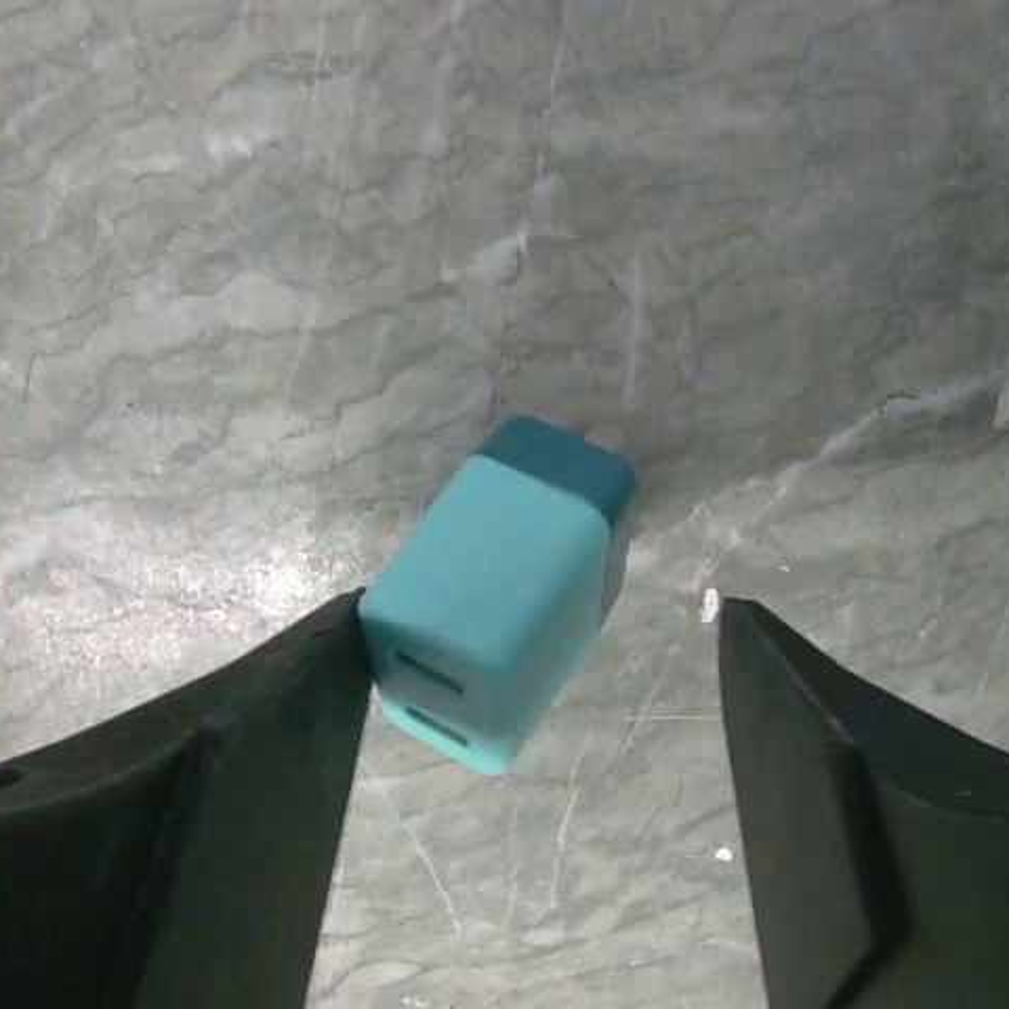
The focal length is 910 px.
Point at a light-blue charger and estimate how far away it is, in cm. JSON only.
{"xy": [484, 608], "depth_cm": 13.1}
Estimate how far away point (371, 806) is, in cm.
20.3
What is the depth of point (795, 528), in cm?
19.1
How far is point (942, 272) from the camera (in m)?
0.176
